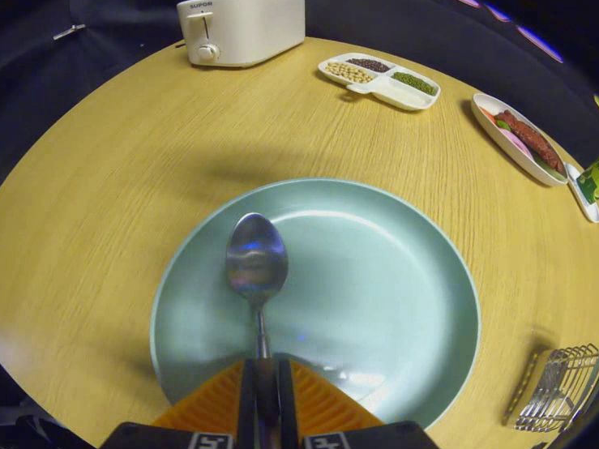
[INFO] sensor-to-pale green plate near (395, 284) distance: 0.166 m
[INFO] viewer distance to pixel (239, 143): 0.236 m
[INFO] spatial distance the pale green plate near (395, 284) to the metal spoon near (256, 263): 0.092 m
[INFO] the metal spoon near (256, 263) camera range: 0.154 m
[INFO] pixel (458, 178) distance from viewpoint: 0.235 m
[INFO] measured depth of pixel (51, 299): 0.141 m
